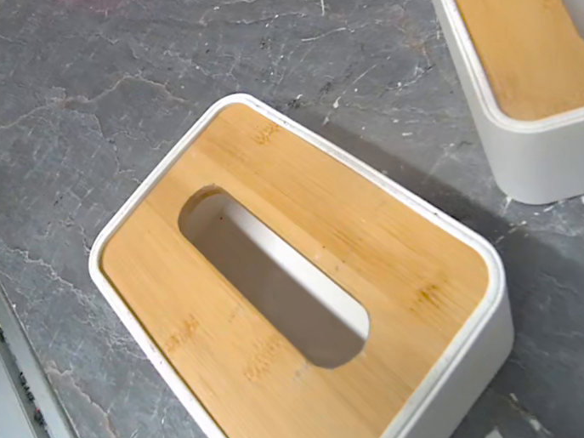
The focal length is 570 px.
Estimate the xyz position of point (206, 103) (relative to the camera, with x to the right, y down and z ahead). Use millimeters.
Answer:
(-64, -79, 405)

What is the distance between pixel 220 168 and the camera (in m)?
0.290

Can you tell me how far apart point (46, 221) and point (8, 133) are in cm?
12.1

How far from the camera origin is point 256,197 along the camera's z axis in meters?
0.275

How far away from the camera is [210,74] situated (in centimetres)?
41.7

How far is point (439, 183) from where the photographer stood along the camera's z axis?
0.311 metres

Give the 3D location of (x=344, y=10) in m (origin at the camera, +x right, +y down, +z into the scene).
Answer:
(0.035, -0.137, 0.394)

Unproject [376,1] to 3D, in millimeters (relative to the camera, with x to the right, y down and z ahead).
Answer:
(56, -140, 387)

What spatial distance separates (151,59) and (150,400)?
0.256 metres

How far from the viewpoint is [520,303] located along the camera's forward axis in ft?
0.883

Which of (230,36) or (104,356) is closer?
(104,356)

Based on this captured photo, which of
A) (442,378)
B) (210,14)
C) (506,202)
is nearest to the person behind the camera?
(442,378)

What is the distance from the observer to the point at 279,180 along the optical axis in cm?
27.4

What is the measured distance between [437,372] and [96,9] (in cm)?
46.0

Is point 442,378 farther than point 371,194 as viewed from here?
No

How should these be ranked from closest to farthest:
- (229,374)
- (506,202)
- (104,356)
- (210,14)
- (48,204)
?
1. (229,374)
2. (506,202)
3. (104,356)
4. (48,204)
5. (210,14)

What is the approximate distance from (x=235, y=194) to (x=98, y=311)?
5.34 inches

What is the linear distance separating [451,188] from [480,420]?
10.8 cm

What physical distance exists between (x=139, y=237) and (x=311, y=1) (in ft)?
0.724

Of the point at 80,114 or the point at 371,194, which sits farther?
the point at 80,114

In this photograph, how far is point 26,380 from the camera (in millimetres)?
355

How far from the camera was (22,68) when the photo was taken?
0.524m

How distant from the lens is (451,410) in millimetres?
235
